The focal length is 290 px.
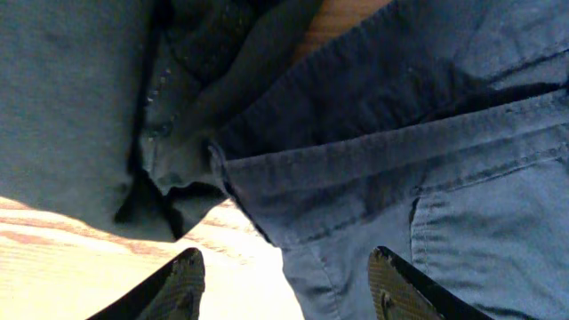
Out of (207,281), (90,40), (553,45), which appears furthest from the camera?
(207,281)

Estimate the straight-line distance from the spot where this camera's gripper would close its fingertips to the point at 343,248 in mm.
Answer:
37

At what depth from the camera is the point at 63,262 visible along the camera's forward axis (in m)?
0.17

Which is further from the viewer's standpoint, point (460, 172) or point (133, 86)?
point (460, 172)

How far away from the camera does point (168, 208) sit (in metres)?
0.11

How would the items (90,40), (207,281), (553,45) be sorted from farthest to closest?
(207,281) → (553,45) → (90,40)

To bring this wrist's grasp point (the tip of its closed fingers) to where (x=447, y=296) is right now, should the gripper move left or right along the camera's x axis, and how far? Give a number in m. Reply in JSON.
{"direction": "right", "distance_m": 0.037}

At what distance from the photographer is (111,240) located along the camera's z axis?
0.16m

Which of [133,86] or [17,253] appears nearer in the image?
[133,86]

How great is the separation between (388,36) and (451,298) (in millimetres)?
83

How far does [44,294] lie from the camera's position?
7.19 inches

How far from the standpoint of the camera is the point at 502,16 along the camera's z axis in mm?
96

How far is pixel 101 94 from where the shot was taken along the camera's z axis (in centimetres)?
7.7

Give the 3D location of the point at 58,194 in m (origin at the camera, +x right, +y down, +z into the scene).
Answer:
(-0.070, 0.010, 0.088)

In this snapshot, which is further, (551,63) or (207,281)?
(207,281)

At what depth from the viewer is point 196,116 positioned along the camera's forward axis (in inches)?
3.59

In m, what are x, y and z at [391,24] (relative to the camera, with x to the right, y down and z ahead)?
(0.037, -0.047, 0.100)

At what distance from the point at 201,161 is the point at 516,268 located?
0.463 feet

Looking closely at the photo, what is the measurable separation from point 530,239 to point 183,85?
14.8 centimetres

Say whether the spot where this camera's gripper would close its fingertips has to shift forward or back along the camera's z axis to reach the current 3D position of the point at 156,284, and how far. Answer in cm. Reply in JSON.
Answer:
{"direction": "back", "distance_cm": 2.7}

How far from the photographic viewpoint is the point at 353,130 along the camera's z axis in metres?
0.11

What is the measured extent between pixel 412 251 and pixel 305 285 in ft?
0.17

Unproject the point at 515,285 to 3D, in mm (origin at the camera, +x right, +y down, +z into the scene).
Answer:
(103, 56, 129)

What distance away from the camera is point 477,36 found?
9.9 centimetres

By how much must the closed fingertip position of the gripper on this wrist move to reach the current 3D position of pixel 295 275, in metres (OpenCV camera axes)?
(0.005, 0.019, 0.037)

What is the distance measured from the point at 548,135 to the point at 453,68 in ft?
0.14

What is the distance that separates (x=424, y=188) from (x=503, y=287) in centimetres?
6.8
